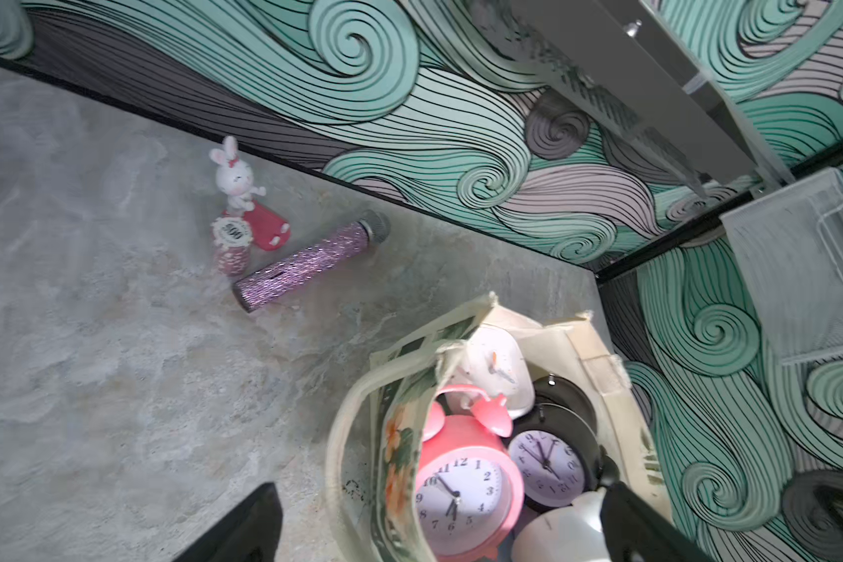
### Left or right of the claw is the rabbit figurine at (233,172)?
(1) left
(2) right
1

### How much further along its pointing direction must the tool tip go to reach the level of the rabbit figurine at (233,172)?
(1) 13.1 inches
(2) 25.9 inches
1

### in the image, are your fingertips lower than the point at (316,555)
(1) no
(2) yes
1

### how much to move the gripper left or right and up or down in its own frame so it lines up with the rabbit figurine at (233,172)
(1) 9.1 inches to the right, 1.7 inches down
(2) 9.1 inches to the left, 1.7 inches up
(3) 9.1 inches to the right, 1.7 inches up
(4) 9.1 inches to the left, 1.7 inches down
2

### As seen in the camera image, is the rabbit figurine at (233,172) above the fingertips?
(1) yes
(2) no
1

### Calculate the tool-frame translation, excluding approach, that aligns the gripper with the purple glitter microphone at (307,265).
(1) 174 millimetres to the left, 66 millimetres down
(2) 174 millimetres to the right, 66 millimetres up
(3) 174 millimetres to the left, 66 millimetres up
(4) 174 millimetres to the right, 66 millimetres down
1

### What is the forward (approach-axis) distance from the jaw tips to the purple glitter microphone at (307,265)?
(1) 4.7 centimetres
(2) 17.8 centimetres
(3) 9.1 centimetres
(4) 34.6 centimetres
4

